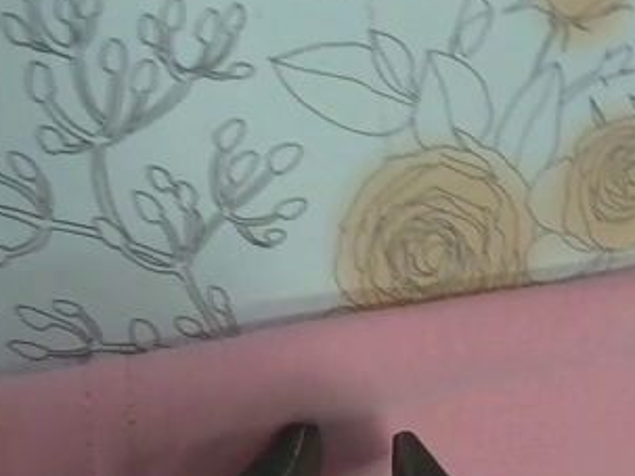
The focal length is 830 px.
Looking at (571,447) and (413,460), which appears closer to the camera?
(413,460)

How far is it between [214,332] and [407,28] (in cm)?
6.0

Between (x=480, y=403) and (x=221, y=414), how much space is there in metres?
0.051

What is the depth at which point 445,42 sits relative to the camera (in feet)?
0.474

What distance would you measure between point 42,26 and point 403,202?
0.210 feet

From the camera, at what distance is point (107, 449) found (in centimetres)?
13.8

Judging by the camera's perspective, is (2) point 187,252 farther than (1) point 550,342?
No

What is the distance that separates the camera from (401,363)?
0.495 ft

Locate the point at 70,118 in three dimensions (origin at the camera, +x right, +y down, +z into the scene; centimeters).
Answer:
(-3.7, -1.8, 12.8)

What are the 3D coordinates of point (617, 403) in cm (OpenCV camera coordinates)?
(6.3, 3.5, 16.8)

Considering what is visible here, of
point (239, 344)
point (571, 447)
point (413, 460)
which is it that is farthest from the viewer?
point (571, 447)

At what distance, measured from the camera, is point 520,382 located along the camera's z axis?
16.0 cm

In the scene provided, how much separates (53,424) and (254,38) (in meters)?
0.070

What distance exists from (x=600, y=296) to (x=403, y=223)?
4.6cm

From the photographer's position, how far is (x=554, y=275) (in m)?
0.160

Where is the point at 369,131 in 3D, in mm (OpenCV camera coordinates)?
(9, -18, 143)

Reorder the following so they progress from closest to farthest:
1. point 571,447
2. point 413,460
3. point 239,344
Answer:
1. point 413,460
2. point 239,344
3. point 571,447

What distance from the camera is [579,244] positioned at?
16.0 cm

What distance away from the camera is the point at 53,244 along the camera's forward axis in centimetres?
13.1

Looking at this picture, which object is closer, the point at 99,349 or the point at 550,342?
the point at 99,349

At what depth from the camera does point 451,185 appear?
0.490 feet

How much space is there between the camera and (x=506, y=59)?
14.8 centimetres

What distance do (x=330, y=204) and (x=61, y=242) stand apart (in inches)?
1.74
